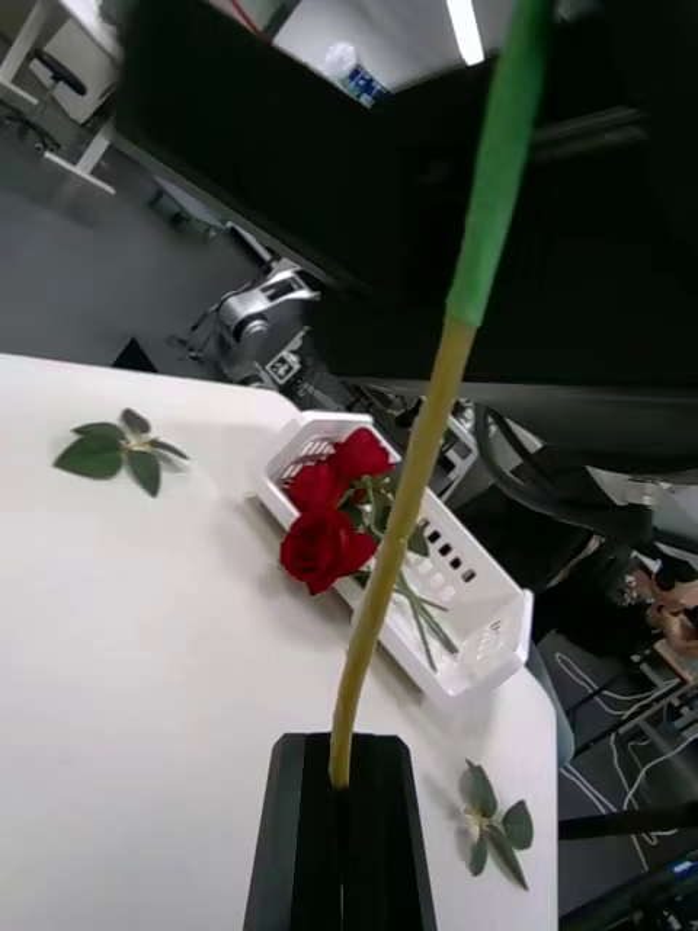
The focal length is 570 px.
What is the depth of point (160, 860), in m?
0.30
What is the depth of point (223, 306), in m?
2.05
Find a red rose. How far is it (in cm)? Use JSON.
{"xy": [319, 550], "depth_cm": 57.4}
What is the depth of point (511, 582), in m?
0.81
